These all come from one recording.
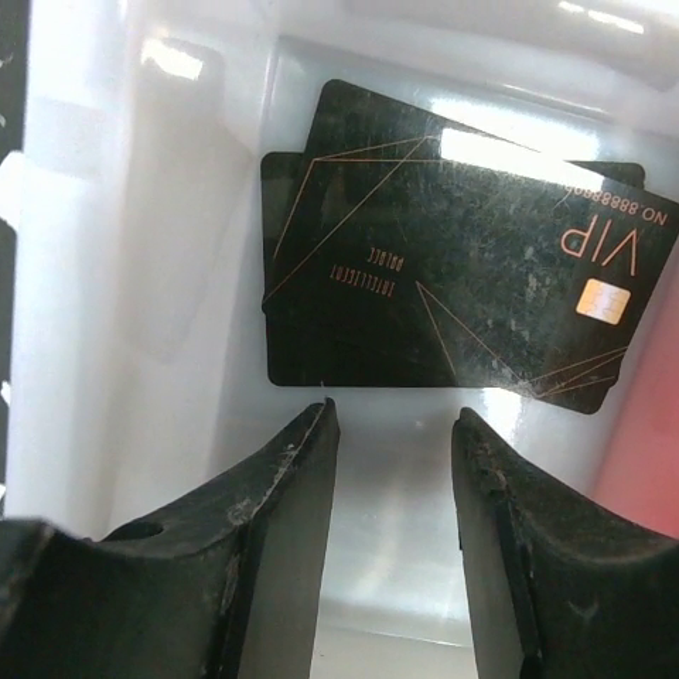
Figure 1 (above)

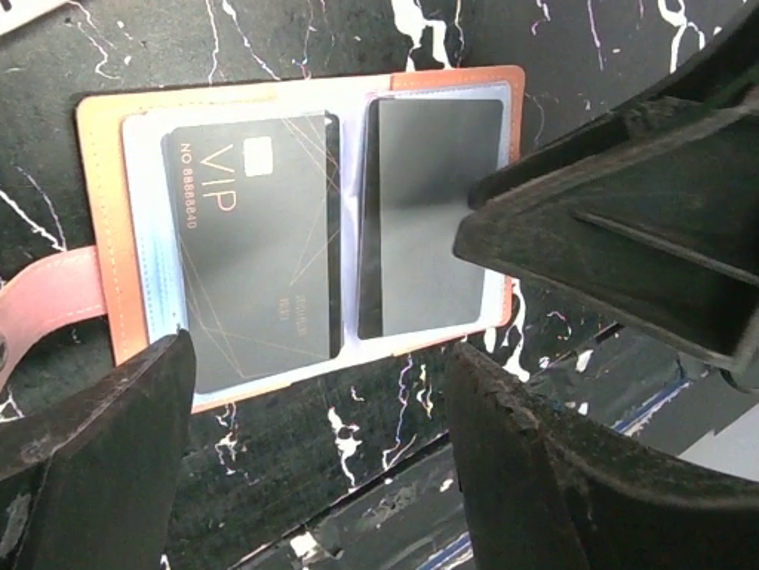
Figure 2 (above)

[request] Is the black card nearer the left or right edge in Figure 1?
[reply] right
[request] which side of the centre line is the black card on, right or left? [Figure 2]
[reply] left
